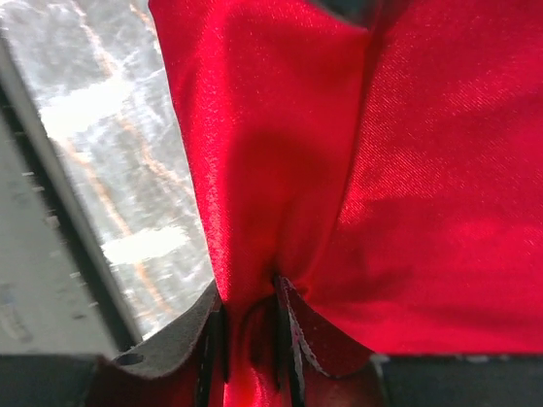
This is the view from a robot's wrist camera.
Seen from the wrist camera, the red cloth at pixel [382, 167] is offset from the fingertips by 43 millimetres to the right.
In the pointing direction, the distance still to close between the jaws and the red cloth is 16 millimetres.
